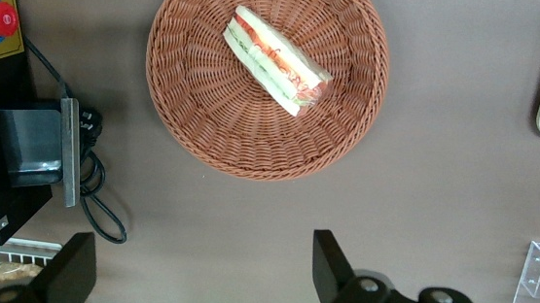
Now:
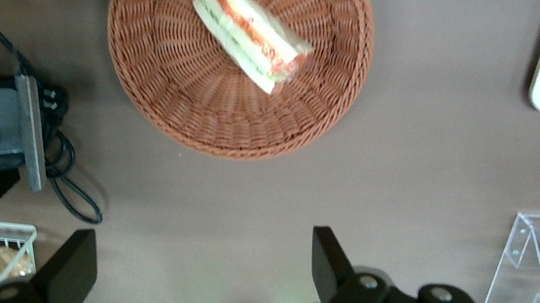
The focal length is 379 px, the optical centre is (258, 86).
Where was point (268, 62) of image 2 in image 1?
[294, 88]
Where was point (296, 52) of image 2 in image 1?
[319, 80]
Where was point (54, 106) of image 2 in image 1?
[90, 127]
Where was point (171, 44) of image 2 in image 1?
[201, 71]
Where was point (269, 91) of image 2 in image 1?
[294, 114]
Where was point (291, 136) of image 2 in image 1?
[311, 159]
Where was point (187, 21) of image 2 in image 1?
[217, 51]
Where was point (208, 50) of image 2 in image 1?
[235, 78]
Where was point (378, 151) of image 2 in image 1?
[393, 176]
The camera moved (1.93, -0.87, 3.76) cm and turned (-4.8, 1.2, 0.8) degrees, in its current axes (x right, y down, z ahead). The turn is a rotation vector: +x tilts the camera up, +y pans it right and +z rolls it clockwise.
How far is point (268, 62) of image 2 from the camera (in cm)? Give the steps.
Same point in image 1: (294, 88)
Lens distortion: small
With the camera's turn undone = (294, 88) rotated by (4.8, -1.2, -0.8) degrees = (286, 56)
Parallax in x = 286 - 268 = 18 px
Pixels from centre = 286 - 258 = 28 px
Depth = (focal length * move right - pixels from centre * move ahead) / parallax = (379 * 1.93 - 28 * 3.76) / 18 = (731.47 - 105.28) / 18 = 626.19 / 18 = 34.8 cm
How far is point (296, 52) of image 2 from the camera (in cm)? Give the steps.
Same point in image 1: (319, 80)
Lens distortion: small
With the camera's turn undone = (319, 80) rotated by (4.8, -1.2, -0.8) degrees = (311, 47)
Parallax in x = 311 - 296 = 15 px
Pixels from centre = 311 - 258 = 53 px
Depth = (focal length * move right - pixels from centre * move ahead) / parallax = (379 * 1.93 - 53 * 3.76) / 15 = (731.47 - 199.28) / 15 = 532.19 / 15 = 35.5 cm
